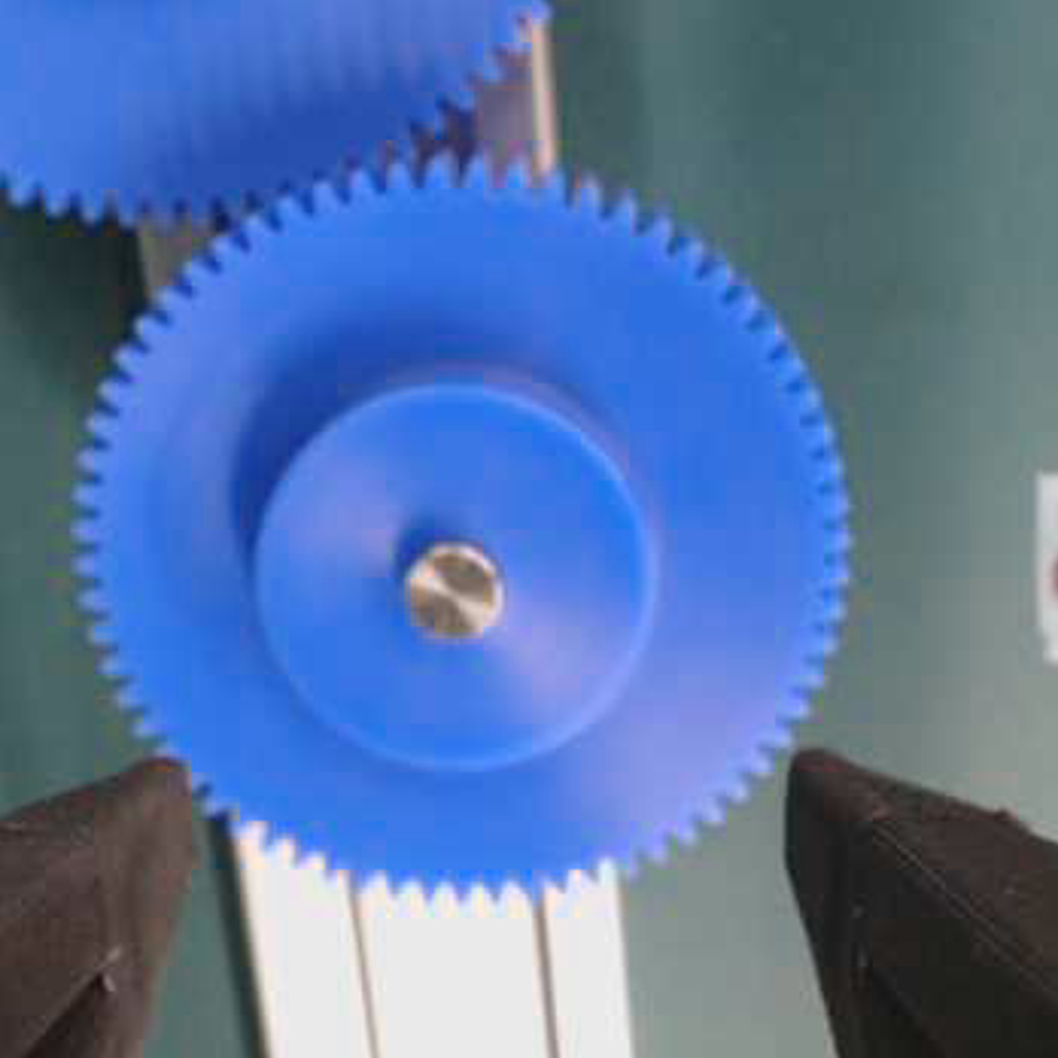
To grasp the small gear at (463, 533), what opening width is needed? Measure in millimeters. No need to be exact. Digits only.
86

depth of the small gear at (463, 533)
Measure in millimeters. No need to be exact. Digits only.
202

